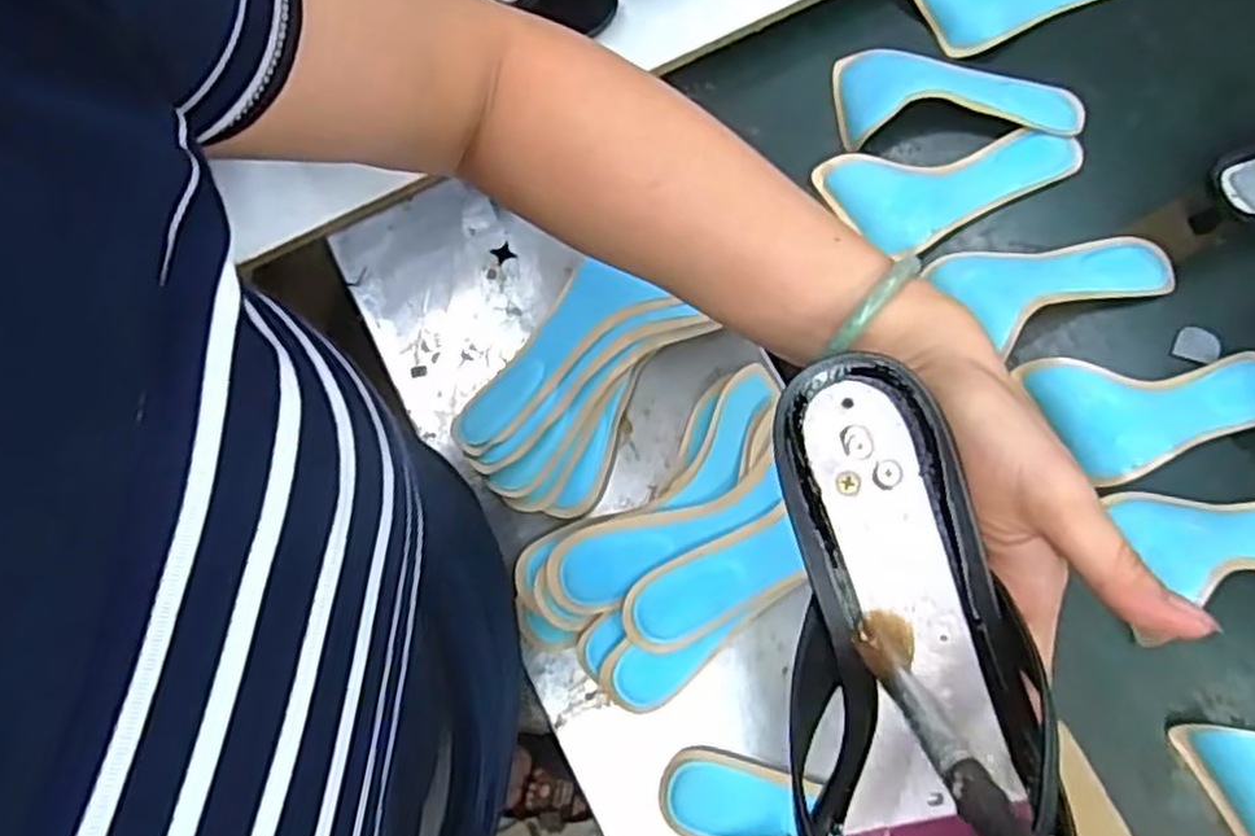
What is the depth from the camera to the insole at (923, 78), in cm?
65.6
